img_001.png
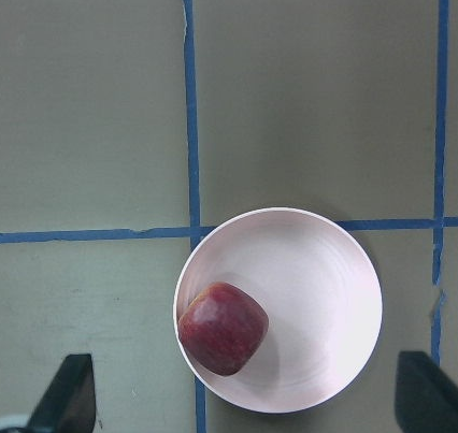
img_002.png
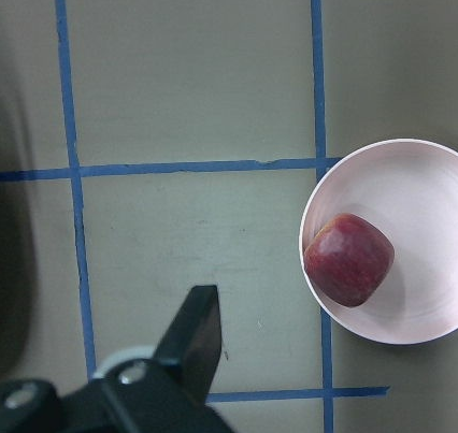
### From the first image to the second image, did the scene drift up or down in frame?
up

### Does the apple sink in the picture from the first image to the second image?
no

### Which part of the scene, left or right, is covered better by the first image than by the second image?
right

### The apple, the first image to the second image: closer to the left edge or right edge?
right edge

